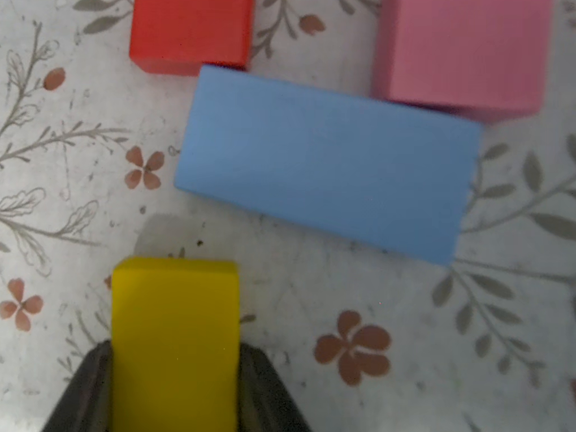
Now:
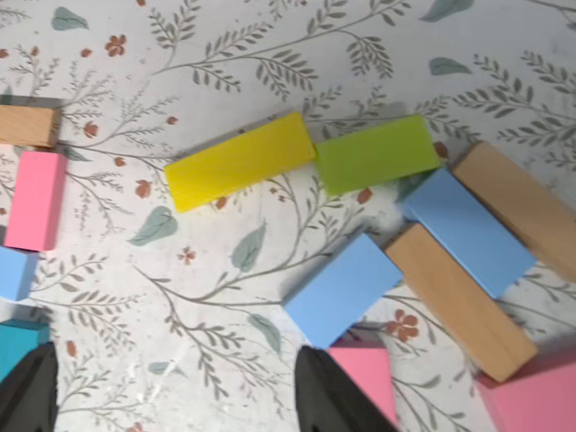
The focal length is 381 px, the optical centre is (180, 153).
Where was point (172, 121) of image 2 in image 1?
out of view
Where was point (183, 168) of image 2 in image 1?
out of view
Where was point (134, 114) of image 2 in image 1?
out of view
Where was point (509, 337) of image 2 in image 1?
out of view
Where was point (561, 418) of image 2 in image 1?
out of view
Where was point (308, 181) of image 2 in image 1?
out of view
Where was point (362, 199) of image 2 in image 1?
out of view
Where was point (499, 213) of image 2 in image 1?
out of view
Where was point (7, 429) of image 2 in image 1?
on the gripper
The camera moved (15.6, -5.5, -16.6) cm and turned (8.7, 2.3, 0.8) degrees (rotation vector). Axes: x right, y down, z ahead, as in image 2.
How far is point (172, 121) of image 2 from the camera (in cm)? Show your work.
In image 1: out of view, so can't triangulate
Depth ≈ 25.9 cm
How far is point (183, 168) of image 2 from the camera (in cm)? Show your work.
In image 1: out of view, so can't triangulate
Depth ≈ 23.6 cm
